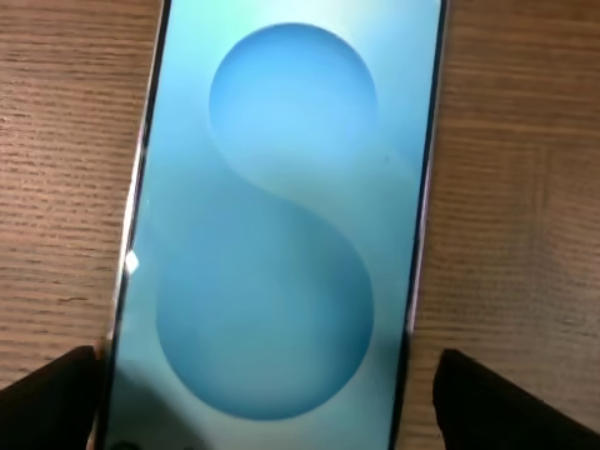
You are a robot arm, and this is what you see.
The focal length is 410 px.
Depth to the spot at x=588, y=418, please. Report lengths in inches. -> about 4.6 inches
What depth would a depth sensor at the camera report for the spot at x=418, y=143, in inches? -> about 4.2 inches
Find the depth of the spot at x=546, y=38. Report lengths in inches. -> about 4.8 inches
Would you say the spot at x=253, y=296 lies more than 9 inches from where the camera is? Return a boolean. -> false
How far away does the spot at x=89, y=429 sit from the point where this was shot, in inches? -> about 3.4 inches
